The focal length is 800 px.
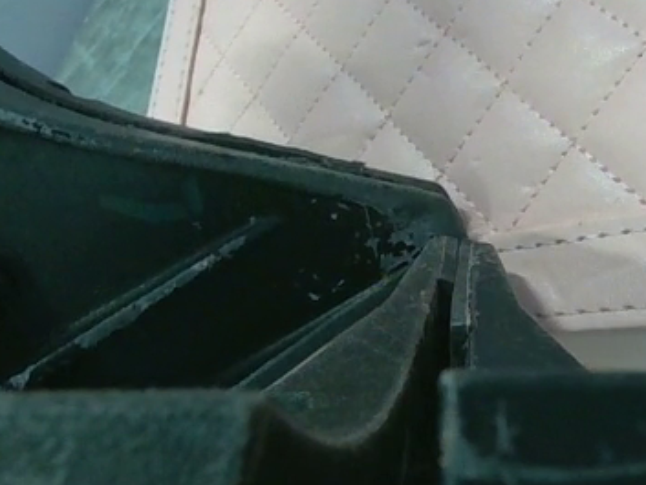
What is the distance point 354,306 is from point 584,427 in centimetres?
11.4

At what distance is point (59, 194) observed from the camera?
138mm

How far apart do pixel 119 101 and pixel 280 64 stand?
30.4 centimetres

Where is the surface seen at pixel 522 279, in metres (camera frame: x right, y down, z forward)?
(0.037, 0.007, 0.145)

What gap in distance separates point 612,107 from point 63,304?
10.1 cm

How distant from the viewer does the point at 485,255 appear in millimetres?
136

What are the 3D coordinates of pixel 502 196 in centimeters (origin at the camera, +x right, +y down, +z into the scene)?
(3.5, -0.9, 15.3)

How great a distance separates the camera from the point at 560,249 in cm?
14.0

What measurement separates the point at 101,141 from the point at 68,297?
2.7 centimetres

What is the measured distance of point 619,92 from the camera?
0.459 feet

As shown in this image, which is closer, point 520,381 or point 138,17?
point 520,381

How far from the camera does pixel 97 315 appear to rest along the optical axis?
0.143m

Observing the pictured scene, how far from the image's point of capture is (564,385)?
34 mm

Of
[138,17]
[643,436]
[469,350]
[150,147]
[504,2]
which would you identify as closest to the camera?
[643,436]

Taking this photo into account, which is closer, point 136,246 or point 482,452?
point 482,452

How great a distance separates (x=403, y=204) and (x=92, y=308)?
0.055m

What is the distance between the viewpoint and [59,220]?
0.139 metres

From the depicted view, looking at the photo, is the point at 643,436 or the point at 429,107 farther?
the point at 429,107

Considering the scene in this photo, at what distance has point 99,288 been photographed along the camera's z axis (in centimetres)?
14.3

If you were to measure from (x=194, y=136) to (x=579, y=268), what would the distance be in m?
0.072

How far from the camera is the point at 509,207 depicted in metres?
0.152

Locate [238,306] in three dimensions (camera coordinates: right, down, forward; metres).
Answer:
(-0.014, 0.011, 0.145)

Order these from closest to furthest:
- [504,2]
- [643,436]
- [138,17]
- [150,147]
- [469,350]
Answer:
[643,436] → [469,350] → [150,147] → [504,2] → [138,17]
